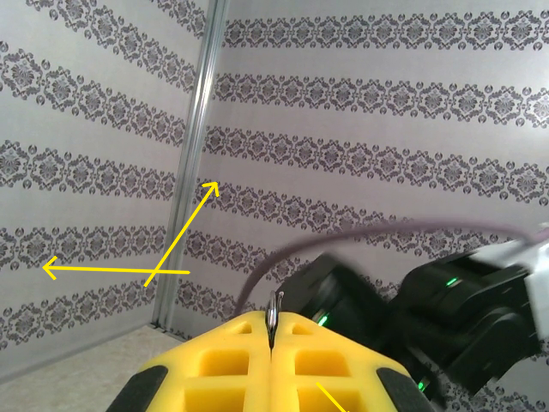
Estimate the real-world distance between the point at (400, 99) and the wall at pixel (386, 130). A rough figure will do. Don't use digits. sixty-six millimetres
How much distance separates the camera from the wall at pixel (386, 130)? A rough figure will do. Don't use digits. six hundred eighty-six millimetres
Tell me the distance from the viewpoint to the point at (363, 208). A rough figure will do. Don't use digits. seven hundred one millimetres
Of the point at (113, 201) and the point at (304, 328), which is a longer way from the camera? the point at (113, 201)
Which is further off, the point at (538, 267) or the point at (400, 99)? the point at (400, 99)
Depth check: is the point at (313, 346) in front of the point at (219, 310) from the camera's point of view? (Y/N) Y
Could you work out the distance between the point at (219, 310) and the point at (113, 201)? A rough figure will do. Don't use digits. three hundred fifty-nine millimetres
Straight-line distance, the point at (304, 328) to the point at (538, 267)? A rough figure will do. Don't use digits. two hundred twenty-four millimetres
